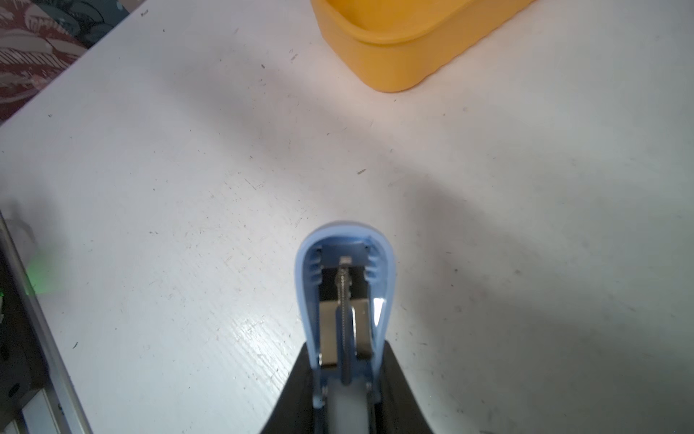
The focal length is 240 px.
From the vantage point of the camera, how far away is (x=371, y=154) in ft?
0.72

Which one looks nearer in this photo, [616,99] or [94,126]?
[616,99]

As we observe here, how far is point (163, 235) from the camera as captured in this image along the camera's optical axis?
23.0 cm

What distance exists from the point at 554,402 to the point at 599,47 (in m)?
0.27

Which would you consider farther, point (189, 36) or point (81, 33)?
point (81, 33)

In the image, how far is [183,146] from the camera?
0.26 meters

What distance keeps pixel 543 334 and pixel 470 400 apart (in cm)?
6.3

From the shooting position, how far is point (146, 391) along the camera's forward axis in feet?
0.62

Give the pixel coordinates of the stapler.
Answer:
(345, 286)

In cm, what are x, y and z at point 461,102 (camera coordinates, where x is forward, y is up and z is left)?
(22.1, 9.3, -10.4)

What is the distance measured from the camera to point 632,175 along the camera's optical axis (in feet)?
0.59

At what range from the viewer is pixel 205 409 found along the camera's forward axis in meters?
0.18

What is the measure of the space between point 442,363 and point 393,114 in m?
0.19

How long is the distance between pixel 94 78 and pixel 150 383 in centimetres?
36.9

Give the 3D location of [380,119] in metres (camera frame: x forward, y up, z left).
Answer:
(0.229, 0.082, -0.032)

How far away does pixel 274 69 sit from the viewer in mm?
272

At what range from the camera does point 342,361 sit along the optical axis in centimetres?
7.7
